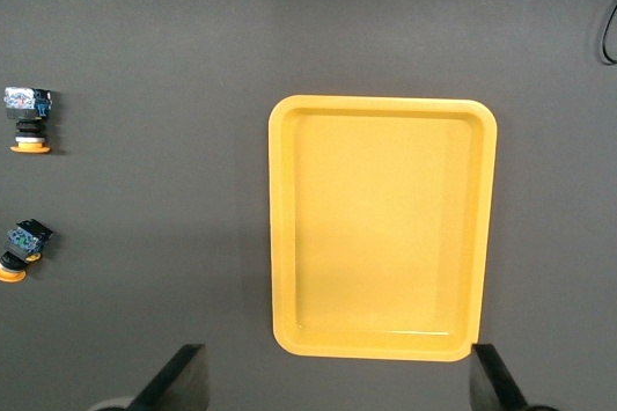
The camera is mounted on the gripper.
1. Any idea how wide the yellow tray at pixel column 381, row 182 is in meters? Return JSON.
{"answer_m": 0.262}
